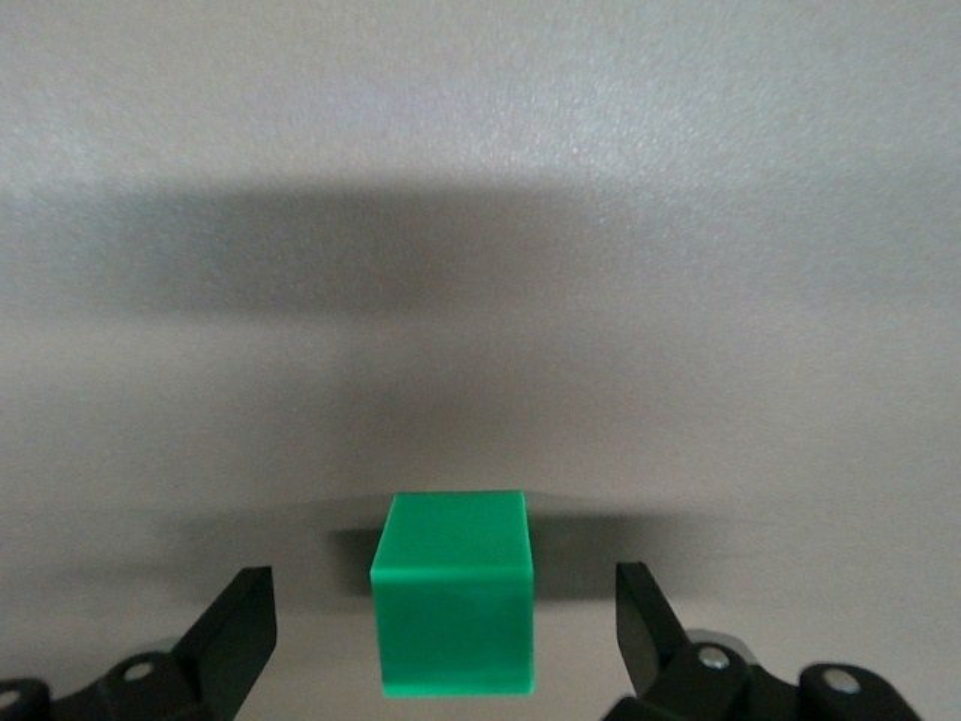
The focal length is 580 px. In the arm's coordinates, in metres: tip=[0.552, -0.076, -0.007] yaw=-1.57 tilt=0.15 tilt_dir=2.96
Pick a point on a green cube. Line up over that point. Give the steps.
Green cube: at (452, 571)
Going straight down, the gripper lands at: (445, 574)
Gap right in the picture ≈ 0.004 m
Gap up in the picture ≈ 0.023 m
Picture right, in the arm's axes = (cos(yaw), sin(yaw)) = (cos(-1.57), sin(-1.57)) = (0.001, -1.000)
Picture up, in the arm's axes = (-sin(yaw), cos(yaw)) = (1.000, 0.001)
Move = gap right × picture right + gap up × picture up = 0.004 × (0.001, -1.000) + 0.023 × (1.000, 0.001) = (0.023, -0.004) m
Target = tip + move = (0.552, -0.076) + (0.023, -0.004) = (0.575, -0.080) m
Distance to move = √(0.023² + (-0.004)²) = 0.023 m
Lined up already (within 0.02 m)? 0.023 ≥ 0.02, so no
